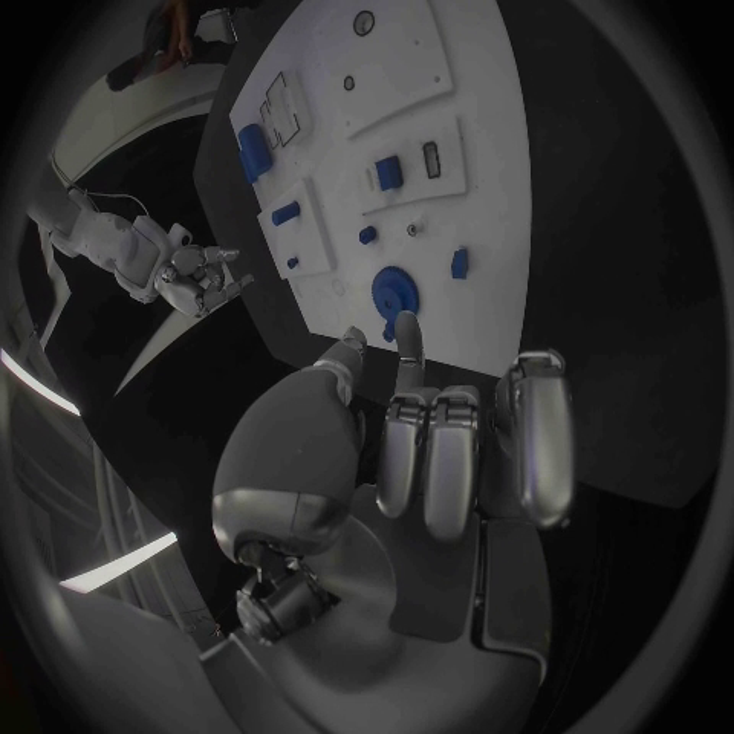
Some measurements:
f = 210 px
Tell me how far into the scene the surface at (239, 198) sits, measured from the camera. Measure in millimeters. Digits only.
324

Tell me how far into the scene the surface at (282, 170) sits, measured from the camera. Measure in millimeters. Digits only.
225

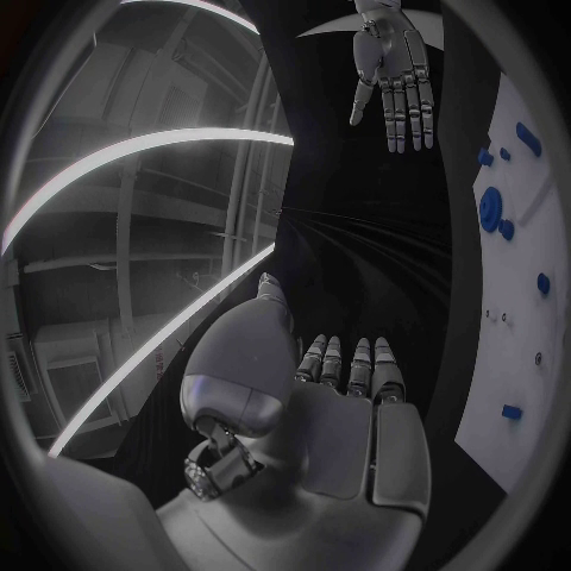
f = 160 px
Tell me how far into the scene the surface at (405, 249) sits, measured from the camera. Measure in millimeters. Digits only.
850

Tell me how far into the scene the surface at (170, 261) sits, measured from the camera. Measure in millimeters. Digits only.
1938

